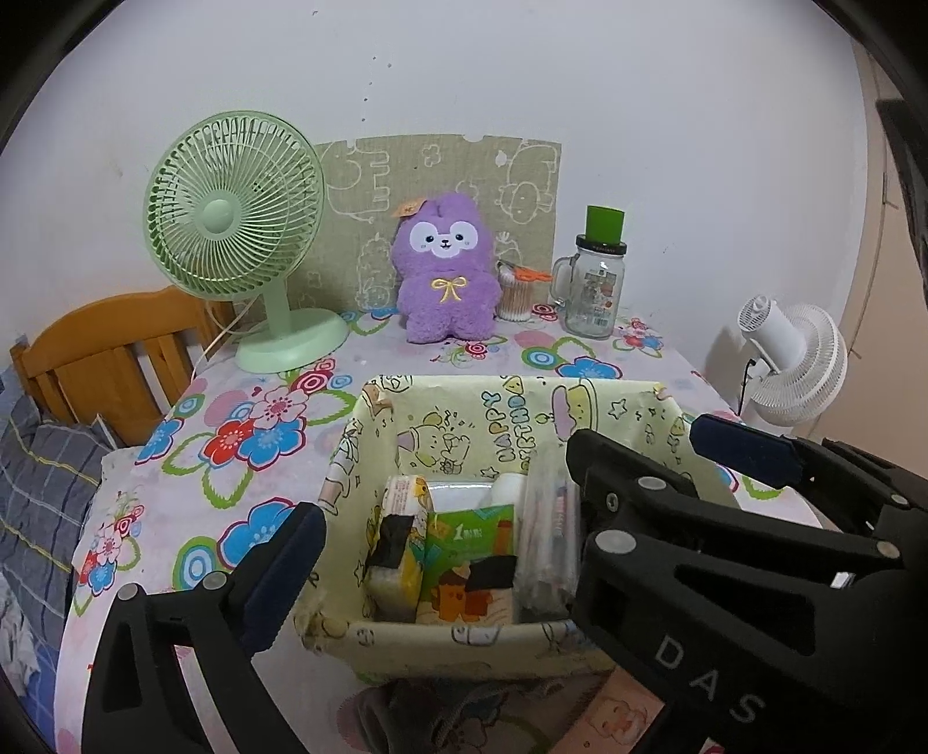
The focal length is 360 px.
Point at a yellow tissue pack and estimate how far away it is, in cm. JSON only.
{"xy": [398, 551], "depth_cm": 16.5}
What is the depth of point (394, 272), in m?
0.546
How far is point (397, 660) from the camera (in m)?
0.099
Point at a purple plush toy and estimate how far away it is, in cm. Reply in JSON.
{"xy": [442, 247], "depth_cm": 43.7}
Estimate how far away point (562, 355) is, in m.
0.448
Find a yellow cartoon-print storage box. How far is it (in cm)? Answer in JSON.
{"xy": [471, 428], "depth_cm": 22.9}
